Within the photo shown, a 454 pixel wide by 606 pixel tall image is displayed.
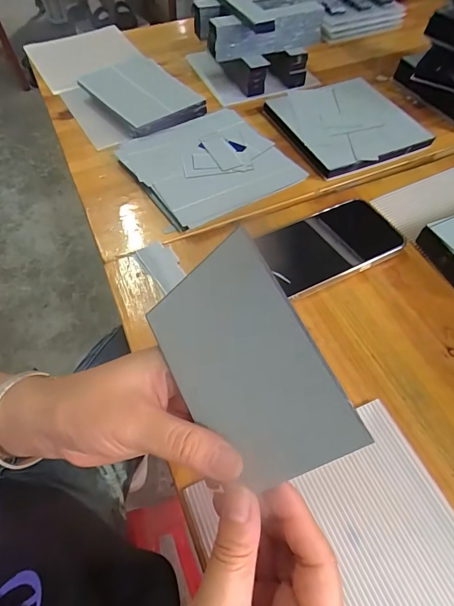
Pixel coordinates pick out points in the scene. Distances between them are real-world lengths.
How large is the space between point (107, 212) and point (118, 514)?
408 mm

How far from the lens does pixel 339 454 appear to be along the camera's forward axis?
14.8 centimetres

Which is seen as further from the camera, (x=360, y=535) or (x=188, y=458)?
(x=360, y=535)

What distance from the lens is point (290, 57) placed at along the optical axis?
0.499m

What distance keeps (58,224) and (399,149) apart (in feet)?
4.863

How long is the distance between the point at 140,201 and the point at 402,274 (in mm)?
280

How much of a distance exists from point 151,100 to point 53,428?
1.411ft

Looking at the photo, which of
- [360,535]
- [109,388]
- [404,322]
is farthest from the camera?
[404,322]

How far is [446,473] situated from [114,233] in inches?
13.80

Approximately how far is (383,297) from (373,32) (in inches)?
21.57

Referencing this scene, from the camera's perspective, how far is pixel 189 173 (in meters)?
0.408

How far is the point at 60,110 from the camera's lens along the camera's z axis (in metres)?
0.505

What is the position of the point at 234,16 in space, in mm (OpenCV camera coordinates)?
(9, -366, 465)

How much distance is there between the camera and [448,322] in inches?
12.63

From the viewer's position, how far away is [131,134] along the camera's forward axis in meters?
0.446

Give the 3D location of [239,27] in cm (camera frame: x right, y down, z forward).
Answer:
(1.6, -34.6, 45.8)

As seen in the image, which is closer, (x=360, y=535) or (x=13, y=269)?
(x=360, y=535)

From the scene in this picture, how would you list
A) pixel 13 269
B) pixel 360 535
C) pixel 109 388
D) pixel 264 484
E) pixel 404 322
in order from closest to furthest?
pixel 264 484 → pixel 109 388 → pixel 360 535 → pixel 404 322 → pixel 13 269

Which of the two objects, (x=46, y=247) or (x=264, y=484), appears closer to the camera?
(x=264, y=484)

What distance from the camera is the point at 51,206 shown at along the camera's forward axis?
1589 millimetres

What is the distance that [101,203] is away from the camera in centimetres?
40.1

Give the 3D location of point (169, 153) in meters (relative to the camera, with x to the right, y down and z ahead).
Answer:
(-0.066, -0.173, 0.421)

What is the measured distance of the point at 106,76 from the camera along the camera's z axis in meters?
0.494
